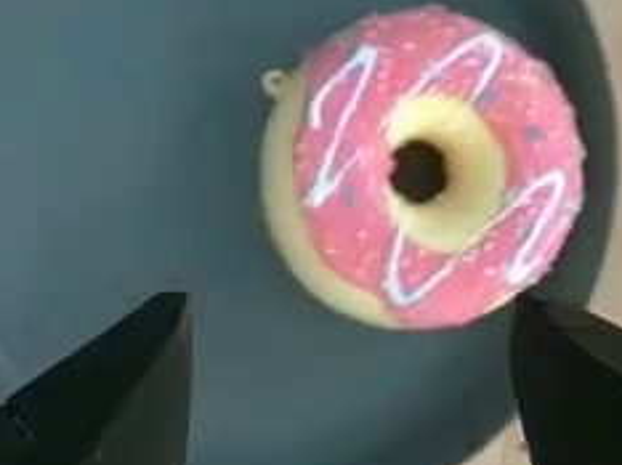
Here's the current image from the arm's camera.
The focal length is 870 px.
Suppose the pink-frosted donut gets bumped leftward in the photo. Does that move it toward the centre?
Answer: yes
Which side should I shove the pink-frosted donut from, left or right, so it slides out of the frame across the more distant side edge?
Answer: right
